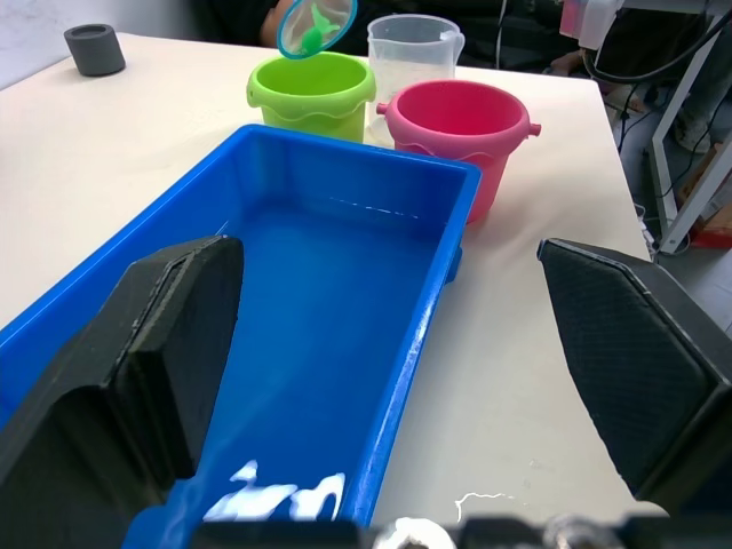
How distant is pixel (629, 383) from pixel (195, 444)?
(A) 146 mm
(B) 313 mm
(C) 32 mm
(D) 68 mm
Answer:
(D) 68 mm
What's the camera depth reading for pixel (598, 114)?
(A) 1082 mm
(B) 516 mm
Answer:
(B) 516 mm
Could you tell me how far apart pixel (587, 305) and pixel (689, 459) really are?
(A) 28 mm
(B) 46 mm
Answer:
(A) 28 mm
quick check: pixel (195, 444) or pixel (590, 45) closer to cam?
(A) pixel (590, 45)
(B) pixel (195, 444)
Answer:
(B) pixel (195, 444)
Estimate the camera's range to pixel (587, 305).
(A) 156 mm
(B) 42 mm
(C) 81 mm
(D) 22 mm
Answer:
(C) 81 mm
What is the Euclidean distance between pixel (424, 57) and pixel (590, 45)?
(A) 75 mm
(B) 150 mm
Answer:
(B) 150 mm
